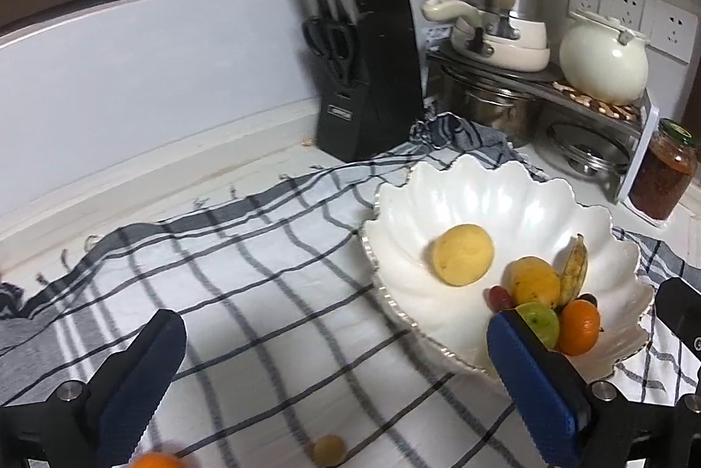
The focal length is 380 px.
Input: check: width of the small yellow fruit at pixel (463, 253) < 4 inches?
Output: yep
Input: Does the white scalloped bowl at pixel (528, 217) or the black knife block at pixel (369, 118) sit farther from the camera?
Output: the black knife block
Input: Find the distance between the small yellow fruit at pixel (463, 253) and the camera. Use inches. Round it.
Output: 12 inches
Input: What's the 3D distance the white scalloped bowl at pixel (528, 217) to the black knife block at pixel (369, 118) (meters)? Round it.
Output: 0.24 meters
